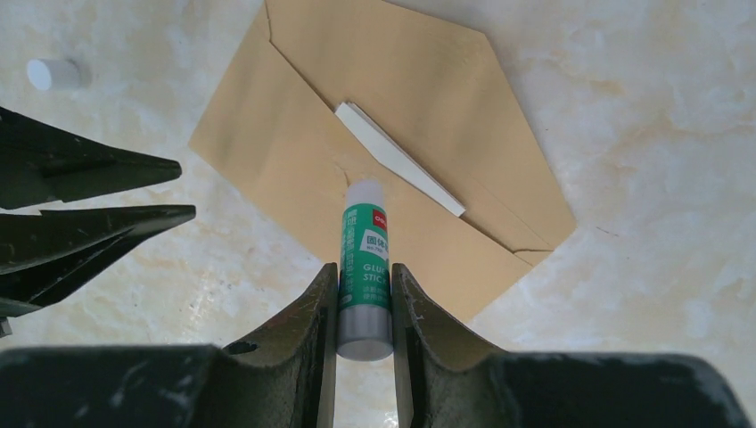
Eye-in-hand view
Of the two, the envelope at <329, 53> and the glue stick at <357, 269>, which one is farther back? envelope
